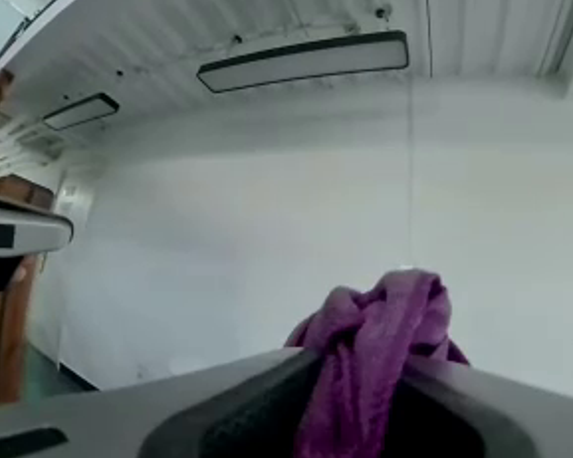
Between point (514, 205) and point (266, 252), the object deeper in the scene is point (266, 252).
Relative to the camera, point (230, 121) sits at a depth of 217 cm.
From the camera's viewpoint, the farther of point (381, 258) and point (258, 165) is point (258, 165).
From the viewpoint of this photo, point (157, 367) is 190 cm away.
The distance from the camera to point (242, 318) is 171 cm.
